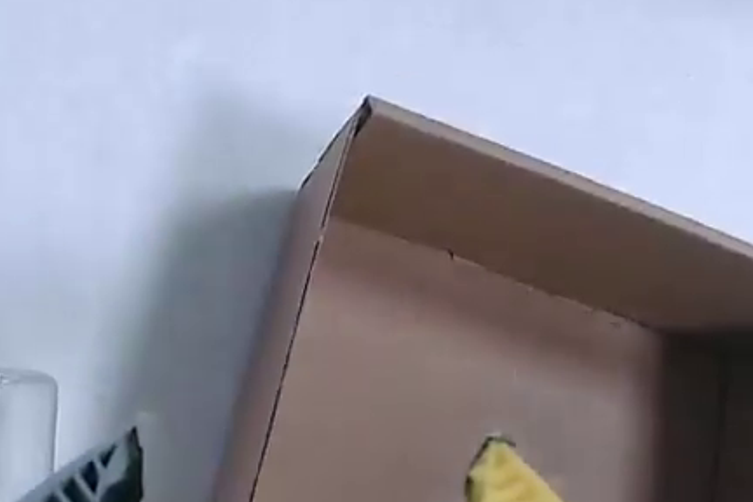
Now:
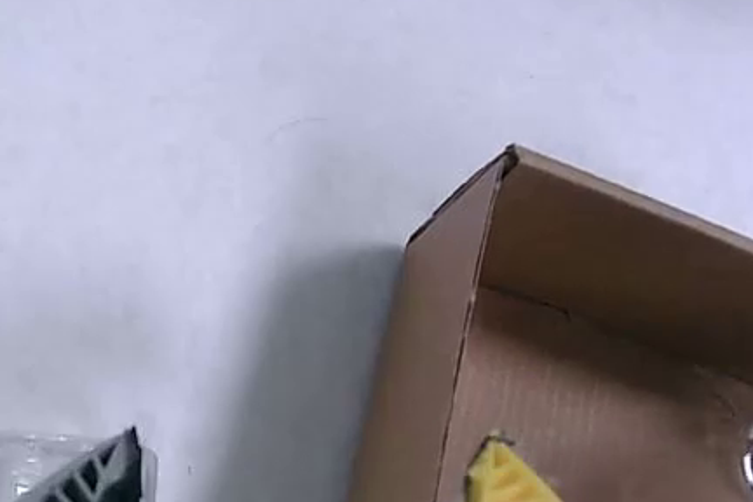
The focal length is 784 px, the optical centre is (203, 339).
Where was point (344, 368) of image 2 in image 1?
[237, 305]
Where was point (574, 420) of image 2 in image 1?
[448, 348]
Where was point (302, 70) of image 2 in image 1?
[200, 24]
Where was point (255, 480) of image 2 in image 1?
[152, 407]
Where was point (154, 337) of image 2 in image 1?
[57, 279]
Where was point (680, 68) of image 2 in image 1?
[563, 19]
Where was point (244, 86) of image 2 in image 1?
[144, 40]
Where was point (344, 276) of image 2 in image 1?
[238, 219]
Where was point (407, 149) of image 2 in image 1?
[299, 99]
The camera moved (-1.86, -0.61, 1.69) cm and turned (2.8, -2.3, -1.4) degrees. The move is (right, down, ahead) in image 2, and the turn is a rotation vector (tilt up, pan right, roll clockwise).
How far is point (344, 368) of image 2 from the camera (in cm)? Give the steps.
Match in image 1: (237, 305)
Lens distortion: small
Corrected for the turn = (237, 305) rotated by (-2.8, 2.3, 1.4) degrees = (269, 345)
Shift in x = 269 - 344 = -75 px
Pixels from centre = 269 - 203 = 66 px
Depth = (focal length * move right - pixels from centre * move ahead) / shift = (784 * (-1.86) - 66 * 1.69) / (-75) = (-1458.24 - 111.54) / (-75) = -1569.78 / (-75) = 20.9 cm
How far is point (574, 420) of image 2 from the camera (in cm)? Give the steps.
Match in image 1: (448, 348)
Lens distortion: small
Corrected for the turn = (448, 348) rotated by (-2.8, 2.3, 1.4) degrees = (483, 393)
Shift in x = 483 - 574 = -91 px
Pixels from centre = 483 - 203 = 280 px
Depth = (focal length * move right - pixels from centre * move ahead) / shift = (784 * (-1.86) - 280 * 1.69) / (-91) = (-1458.24 - 473.2) / (-91) = -1931.44 / (-91) = 21.2 cm
